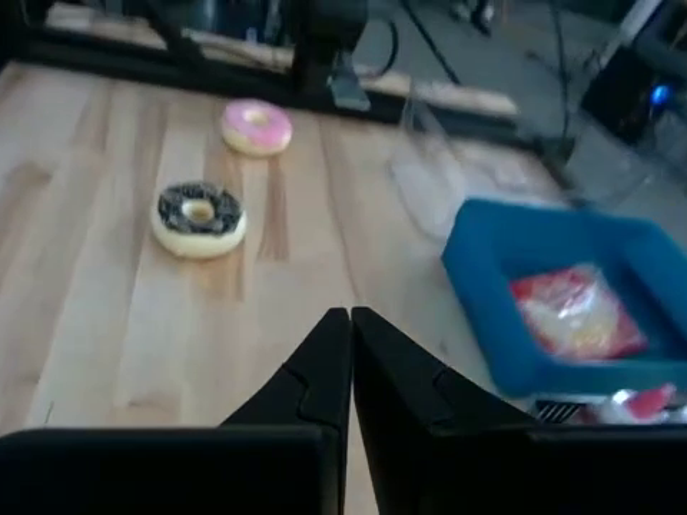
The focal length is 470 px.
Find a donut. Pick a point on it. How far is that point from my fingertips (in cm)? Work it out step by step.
Where the fingertips would meet: pixel (361, 333), depth ≈ 10.9 cm
Donut: pixel (198, 213), depth ≈ 40.3 cm
Ahead = object depth - fingertip depth = 40.3 - 10.9 = 29.4 cm
Right of the fingertips ≈ -11.2 cm
Down from the fingertips ≈ -5.4 cm
Straight-line distance = √(ahead² + right² + down²) = √(29.4² + (-11.2)² + (-5.4)²) = 31.9 cm
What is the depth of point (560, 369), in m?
0.340
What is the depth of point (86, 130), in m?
0.483
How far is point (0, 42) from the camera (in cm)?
51.6
